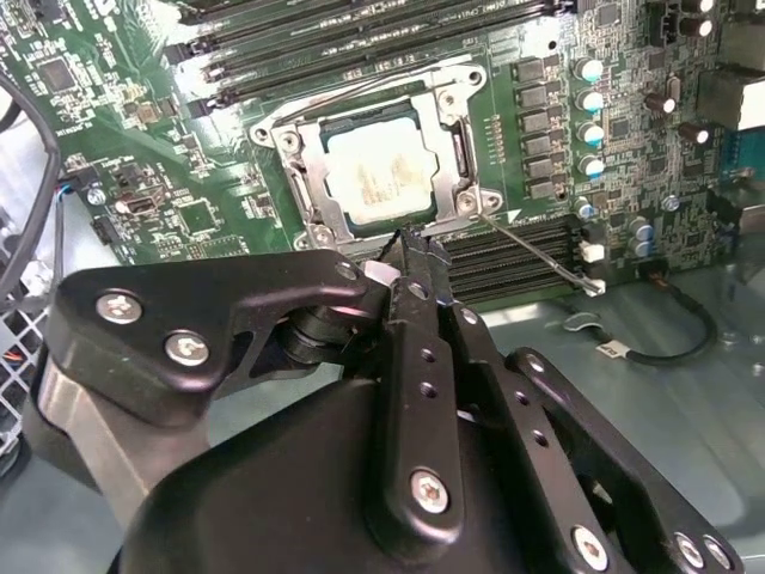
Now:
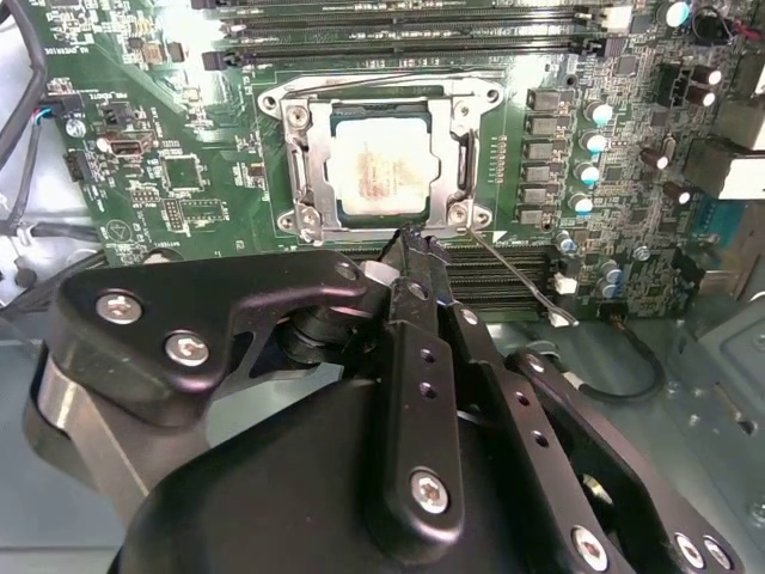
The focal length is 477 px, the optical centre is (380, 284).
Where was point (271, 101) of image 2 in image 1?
[263, 132]
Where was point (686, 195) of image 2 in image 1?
[704, 133]
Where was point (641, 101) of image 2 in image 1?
[632, 46]
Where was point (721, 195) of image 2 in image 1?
[740, 126]
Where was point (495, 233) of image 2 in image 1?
[509, 214]
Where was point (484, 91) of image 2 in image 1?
[465, 75]
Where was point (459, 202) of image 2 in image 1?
[465, 191]
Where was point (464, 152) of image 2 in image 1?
[458, 140]
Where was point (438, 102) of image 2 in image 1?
[420, 97]
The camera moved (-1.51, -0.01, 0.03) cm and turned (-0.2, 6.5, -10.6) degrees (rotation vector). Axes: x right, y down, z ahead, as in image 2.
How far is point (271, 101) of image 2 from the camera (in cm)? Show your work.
In image 1: (263, 132)
Lens distortion: small
Corrected for the turn = (263, 132) rotated by (0.2, -6.5, 10.6) degrees = (236, 101)
Disparity in x = 236 − 271 = -35 px
Pixels from centre = 236 − 380 = -144 px
Depth = (focal length × move right − pixels from centre × move ahead) / disparity = (477 × (-1.51) − (-144) × 0.03) / (-35) = (-720.27 − (-4.32)) / (-35) = -715.95 / (-35) = 20.5 cm
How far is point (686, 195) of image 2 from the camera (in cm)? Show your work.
In image 1: (704, 133)
Lens distortion: small
Corrected for the turn = (704, 133) rotated by (0.2, -6.5, 10.6) degrees = (651, 195)
Disparity in x = 651 − 686 = -35 px
Pixels from centre = 651 − 380 = 271 px
Depth = (focal length × move right − pixels from centre × move ahead) / disparity = (477 × (-1.51) − 271 × 0.03) / (-35) = (-720.27 − 8.13) / (-35) = -728.4 / (-35) = 20.8 cm
